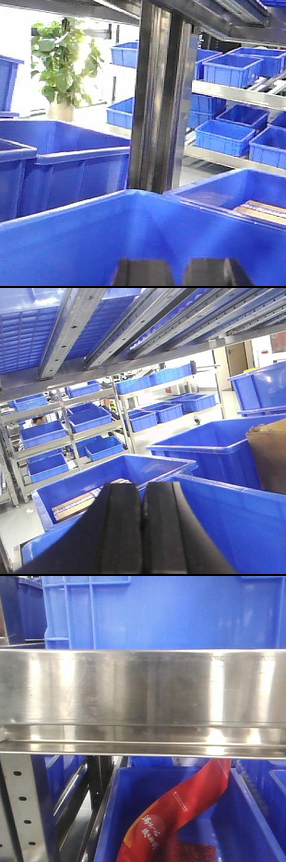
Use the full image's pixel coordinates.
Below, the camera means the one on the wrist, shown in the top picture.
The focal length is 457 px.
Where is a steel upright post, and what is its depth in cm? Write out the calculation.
Location: (160, 91)
Edge pixels: (135, 95), (188, 99)
Size in the image = sqrt((188 - 135)^2 + (99 - 95)^2) = 53 px
Physical size ≈ 11.9 cm
Depth = focal length * physical size / size in the image = 457 * 11.9 / 53 = 102.6 cm
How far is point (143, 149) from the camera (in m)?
0.990
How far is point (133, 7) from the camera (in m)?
0.923
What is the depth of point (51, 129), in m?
1.236
